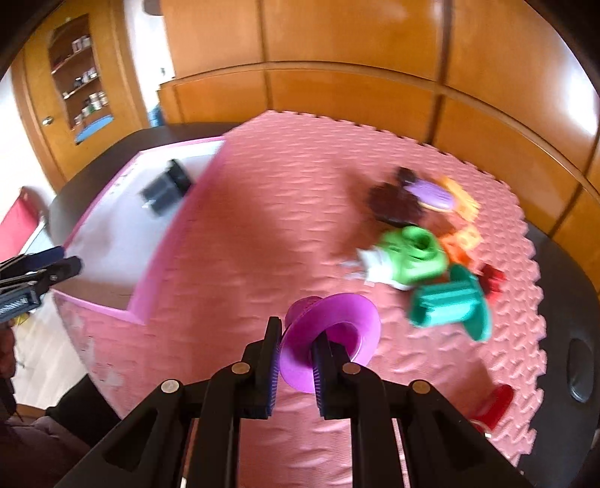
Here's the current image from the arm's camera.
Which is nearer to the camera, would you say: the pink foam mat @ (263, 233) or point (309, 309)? Point (309, 309)
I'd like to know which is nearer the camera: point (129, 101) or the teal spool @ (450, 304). The teal spool @ (450, 304)
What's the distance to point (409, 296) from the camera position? ~18.3 cm
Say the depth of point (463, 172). ~30.8 cm
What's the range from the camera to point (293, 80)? ~39.7 cm
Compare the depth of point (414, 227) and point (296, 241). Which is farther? Point (296, 241)
